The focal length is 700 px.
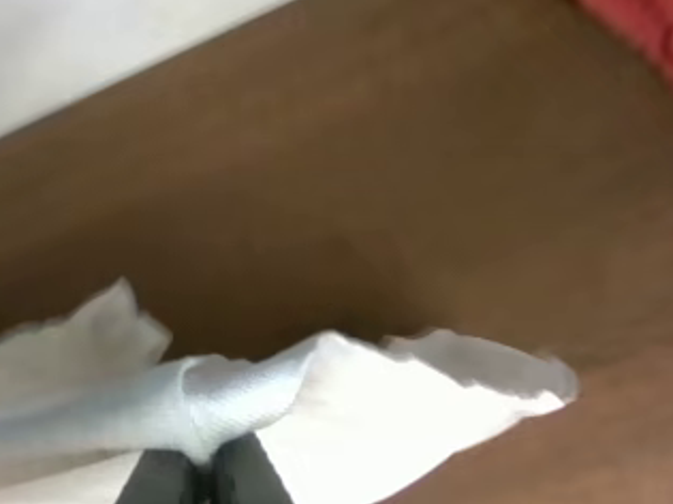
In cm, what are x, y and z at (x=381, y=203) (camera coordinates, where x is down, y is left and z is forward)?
(-4.1, -3.5, 60.6)

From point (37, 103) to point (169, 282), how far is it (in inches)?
10.61

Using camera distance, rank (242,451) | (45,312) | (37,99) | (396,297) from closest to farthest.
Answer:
(242,451) < (396,297) < (45,312) < (37,99)

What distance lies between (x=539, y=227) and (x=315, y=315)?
187mm

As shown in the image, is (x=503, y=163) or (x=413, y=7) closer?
(x=503, y=163)

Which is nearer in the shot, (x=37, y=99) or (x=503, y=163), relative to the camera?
(x=503, y=163)

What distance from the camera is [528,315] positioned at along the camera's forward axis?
1.828 ft

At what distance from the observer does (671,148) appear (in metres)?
0.579

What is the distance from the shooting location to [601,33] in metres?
0.621

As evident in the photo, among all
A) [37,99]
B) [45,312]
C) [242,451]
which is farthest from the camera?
[37,99]

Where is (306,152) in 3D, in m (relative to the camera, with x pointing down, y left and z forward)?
(-0.091, 0.029, 0.634)

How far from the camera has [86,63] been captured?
0.678 meters

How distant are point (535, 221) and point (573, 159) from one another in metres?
0.060

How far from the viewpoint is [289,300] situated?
592 millimetres

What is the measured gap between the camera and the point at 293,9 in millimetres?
690

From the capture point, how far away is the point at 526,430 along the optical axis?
0.531m

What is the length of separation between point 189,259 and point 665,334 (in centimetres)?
37.1

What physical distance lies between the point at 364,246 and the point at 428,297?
6.7cm

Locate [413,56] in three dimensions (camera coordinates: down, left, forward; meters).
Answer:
(-0.179, -0.068, 0.647)

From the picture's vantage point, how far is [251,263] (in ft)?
1.998

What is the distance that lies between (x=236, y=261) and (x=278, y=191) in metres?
0.075

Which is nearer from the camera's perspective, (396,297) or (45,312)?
(396,297)

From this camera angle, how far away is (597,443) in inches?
20.54
